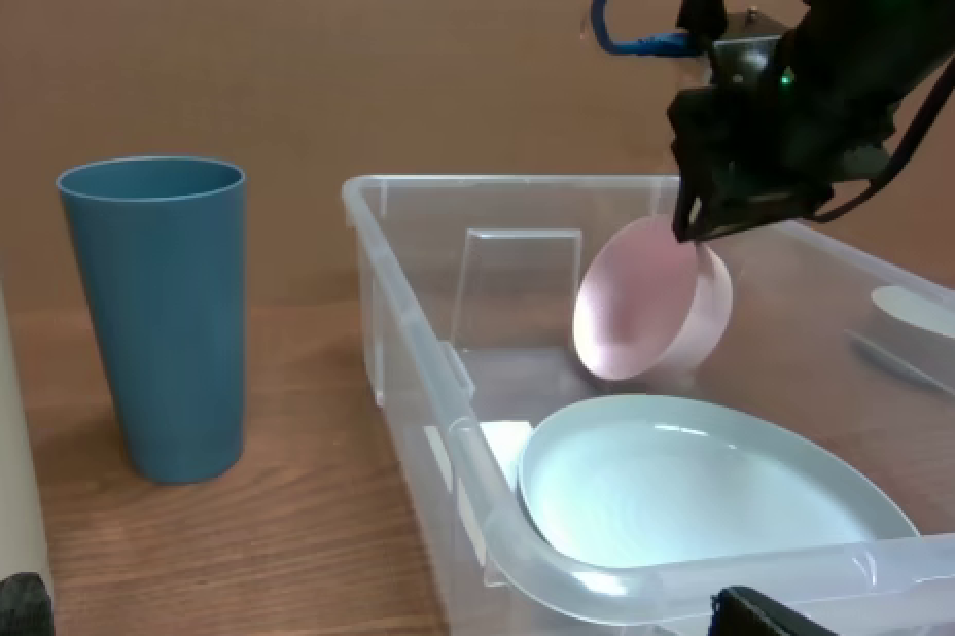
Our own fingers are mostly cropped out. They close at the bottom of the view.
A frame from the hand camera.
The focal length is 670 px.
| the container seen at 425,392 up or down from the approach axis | Down. |
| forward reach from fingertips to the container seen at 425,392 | 0.137 m. |
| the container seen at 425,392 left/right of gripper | Right. |
